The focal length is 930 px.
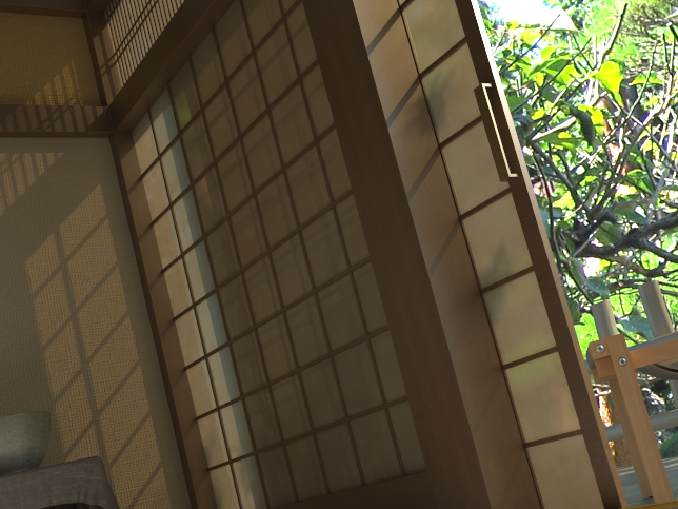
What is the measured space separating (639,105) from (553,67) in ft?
3.04

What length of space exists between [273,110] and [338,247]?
0.66 meters

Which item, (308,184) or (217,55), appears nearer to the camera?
(308,184)

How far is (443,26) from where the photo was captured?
302 cm

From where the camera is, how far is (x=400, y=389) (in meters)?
3.16

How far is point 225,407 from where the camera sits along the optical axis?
424 cm

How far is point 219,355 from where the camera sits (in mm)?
4250

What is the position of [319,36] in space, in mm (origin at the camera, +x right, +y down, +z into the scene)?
(-64, -739, 3234)

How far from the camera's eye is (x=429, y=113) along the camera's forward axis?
3.10 meters

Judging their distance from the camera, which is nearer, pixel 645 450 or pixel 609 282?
pixel 645 450

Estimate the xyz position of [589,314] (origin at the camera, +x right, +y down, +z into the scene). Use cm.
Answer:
(233, 56, 857)

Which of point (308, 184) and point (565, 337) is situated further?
point (308, 184)

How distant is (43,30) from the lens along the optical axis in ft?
16.0

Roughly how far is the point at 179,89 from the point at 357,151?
5.04 ft

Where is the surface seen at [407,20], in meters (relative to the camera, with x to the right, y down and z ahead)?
(0.23, -0.78, 3.16)

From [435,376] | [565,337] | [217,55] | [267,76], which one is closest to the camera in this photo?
[565,337]

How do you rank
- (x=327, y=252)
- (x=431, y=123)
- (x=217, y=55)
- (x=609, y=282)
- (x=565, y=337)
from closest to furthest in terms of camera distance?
(x=565, y=337) < (x=431, y=123) < (x=327, y=252) < (x=217, y=55) < (x=609, y=282)

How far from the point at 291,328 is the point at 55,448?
1.31 meters

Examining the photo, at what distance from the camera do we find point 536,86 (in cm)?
903

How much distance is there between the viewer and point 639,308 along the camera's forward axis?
8.38 metres

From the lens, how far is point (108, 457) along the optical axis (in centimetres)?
430

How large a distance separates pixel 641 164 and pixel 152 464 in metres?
5.79

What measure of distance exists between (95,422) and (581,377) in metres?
2.52
